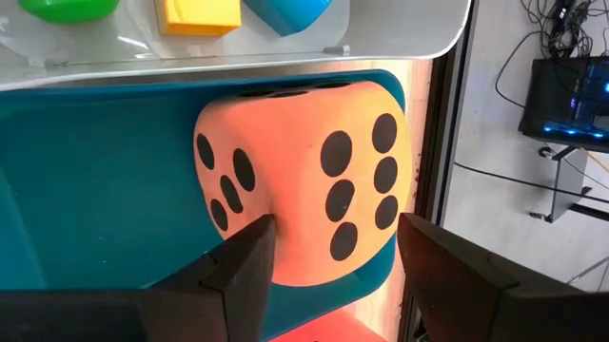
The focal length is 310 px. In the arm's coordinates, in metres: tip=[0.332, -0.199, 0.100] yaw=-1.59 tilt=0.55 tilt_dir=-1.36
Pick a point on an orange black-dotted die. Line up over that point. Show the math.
Orange black-dotted die: pixel (304, 180)
Spot straight below the gripper: (335, 224)
Gap right in the picture: about -0.012 m
Gap up in the picture: about 0.018 m
Picture right, in the arm's axes = (cos(yaw), sin(yaw)) = (cos(-1.59), sin(-1.59)) = (-0.019, -1.000)
Picture up, in the arm's axes = (-sin(yaw), cos(yaw)) = (1.000, -0.019)
Move = gap right * picture right + gap up * picture up = -0.012 * (-0.019, -1.000) + 0.018 * (1.000, -0.019) = (0.018, 0.012) m
New position = tip + move = (0.332, -0.199) + (0.018, 0.012) = (0.350, -0.187) m
Length of the move = sqrt(0.018^2 + 0.012^2) = 0.022 m
Already lined up (within 0.02 m)? 0.022 >= 0.02, so no
